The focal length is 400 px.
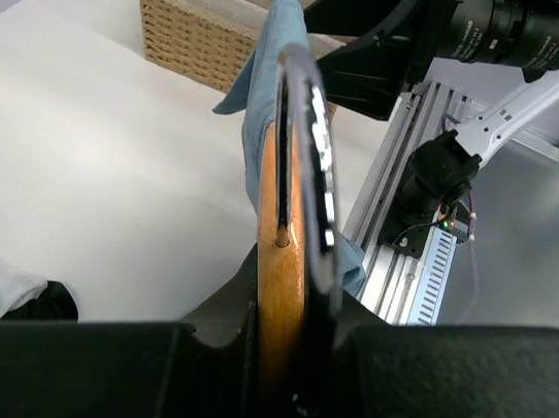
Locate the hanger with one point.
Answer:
[283, 230]

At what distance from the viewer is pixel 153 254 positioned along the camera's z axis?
0.55 meters

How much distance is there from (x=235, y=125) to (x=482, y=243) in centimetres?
45.1

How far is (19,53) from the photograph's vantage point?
0.67 meters

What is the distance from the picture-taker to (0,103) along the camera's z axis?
0.62 m

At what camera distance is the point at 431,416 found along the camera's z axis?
32mm

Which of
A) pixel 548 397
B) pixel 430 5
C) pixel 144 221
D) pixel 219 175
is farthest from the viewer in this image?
pixel 219 175

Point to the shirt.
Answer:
[280,44]

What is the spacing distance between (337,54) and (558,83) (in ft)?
1.25

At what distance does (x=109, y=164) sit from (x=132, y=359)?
620 millimetres

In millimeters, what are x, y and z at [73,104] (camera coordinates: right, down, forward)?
(-328, -167, 641)

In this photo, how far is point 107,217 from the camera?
0.56 metres

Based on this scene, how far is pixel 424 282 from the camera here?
0.59 meters

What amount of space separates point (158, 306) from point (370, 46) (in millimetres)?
407

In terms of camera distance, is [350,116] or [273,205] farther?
[350,116]

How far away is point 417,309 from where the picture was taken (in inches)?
22.42

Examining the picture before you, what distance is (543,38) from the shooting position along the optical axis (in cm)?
27.0

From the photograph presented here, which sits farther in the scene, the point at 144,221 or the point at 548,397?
the point at 144,221

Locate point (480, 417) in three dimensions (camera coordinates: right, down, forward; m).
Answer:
(0.015, 0.015, 0.029)
